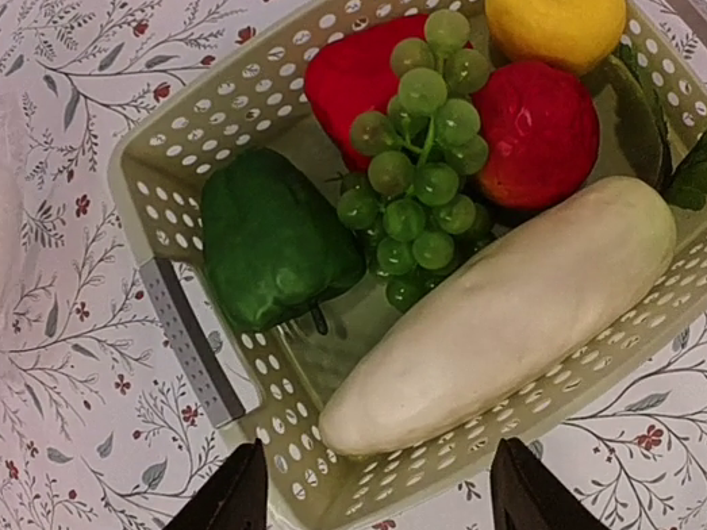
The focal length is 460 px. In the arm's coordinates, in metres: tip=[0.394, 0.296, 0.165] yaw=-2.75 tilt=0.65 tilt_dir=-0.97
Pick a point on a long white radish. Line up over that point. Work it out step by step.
Long white radish: at (540, 291)
Spot straight below the gripper: (413, 394)
Gap right in the image ≈ 0.053 m
Gap up in the image ≈ 0.040 m
Image right, in the arm's axes = (cos(yaw), sin(yaw)) = (cos(-2.75), sin(-2.75)) = (-0.924, -0.382)
Image up, in the arm's axes = (-sin(yaw), cos(yaw)) = (0.382, -0.924)
Move = gap right · image right + gap up · image up = 0.053 · (-0.924, -0.382) + 0.040 · (0.382, -0.924) = (-0.034, -0.057) m
Goal = tip + move = (0.394, 0.296) + (-0.034, -0.057) = (0.360, 0.239) m
Distance to move = √((-0.034)² + (-0.057)²) = 0.066 m
Lined up before the move (within 0.02 m)? 0.066 ≥ 0.02, so no
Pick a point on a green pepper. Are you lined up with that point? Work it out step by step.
Green pepper: at (281, 256)
Spot straight below the gripper: (413, 394)
Gap right in the image ≈ -0.054 m
Gap up in the image ≈ 0.059 m
Image right, in the arm's axes = (cos(yaw), sin(yaw)) = (cos(-2.75), sin(-2.75)) = (-0.924, -0.382)
Image up, in the arm's axes = (-sin(yaw), cos(yaw)) = (0.382, -0.924)
Move = gap right · image right + gap up · image up = -0.054 · (-0.924, -0.382) + 0.059 · (0.382, -0.924) = (0.072, -0.034) m
Goal = tip + move = (0.394, 0.296) + (0.072, -0.034) = (0.466, 0.262) m
Distance to move = √(0.072² + (-0.034)²) = 0.080 m
Lined up (within 0.02 m)? 0.080 ≥ 0.02, so no
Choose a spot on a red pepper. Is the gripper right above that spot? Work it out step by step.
Red pepper: at (350, 80)
Spot straight below the gripper: (413, 394)
Gap right in the image ≈ -0.022 m
Gap up in the image ≈ 0.139 m
Image right, in the arm's axes = (cos(yaw), sin(yaw)) = (cos(-2.75), sin(-2.75)) = (-0.924, -0.382)
Image up, in the arm's axes = (-sin(yaw), cos(yaw)) = (0.382, -0.924)
Move = gap right · image right + gap up · image up = -0.022 · (-0.924, -0.382) + 0.139 · (0.382, -0.924) = (0.073, -0.120) m
Goal = tip + move = (0.394, 0.296) + (0.073, -0.120) = (0.467, 0.176) m
Distance to move = √(0.073² + (-0.120)²) = 0.140 m
Lined up (within 0.02 m)? 0.140 ≥ 0.02, so no
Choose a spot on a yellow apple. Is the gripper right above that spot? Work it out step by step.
Yellow apple: at (554, 3)
Spot straight below the gripper: (413, 394)
Gap right in the image ≈ 0.079 m
Gap up in the image ≈ 0.176 m
Image right, in the arm's axes = (cos(yaw), sin(yaw)) = (cos(-2.75), sin(-2.75)) = (-0.924, -0.382)
Image up, in the arm's axes = (-sin(yaw), cos(yaw)) = (0.382, -0.924)
Move = gap right · image right + gap up · image up = 0.079 · (-0.924, -0.382) + 0.176 · (0.382, -0.924) = (-0.006, -0.193) m
Goal = tip + move = (0.394, 0.296) + (-0.006, -0.193) = (0.388, 0.103) m
Distance to move = √((-0.006)² + (-0.193)²) = 0.193 m
Lined up (within 0.02 m)? 0.193 ≥ 0.02, so no
